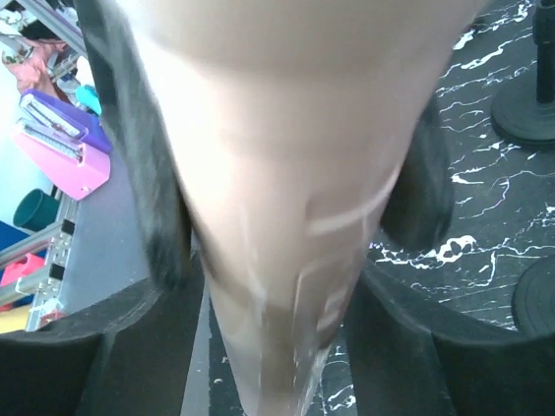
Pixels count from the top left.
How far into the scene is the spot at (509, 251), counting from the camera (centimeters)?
Around 39.5 centimeters.
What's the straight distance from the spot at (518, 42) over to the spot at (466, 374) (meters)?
Around 0.587 meters.
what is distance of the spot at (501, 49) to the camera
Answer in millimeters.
Around 509 millimeters.
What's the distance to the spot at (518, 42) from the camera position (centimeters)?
Around 50.1 centimeters.
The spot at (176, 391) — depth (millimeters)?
Around 106 millimeters.
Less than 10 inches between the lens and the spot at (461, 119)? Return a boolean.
False
